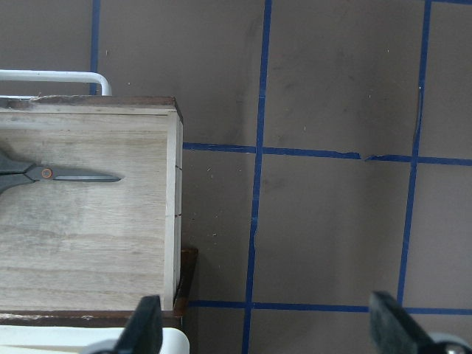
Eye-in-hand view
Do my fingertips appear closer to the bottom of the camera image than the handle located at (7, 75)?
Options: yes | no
yes
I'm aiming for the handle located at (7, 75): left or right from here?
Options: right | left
left
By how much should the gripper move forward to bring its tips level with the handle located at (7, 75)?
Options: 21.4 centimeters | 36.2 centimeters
21.4 centimeters
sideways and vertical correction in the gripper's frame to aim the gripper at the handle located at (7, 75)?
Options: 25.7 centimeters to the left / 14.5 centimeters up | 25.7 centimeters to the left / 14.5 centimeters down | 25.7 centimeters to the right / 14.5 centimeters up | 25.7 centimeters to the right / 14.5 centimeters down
25.7 centimeters to the left / 14.5 centimeters up
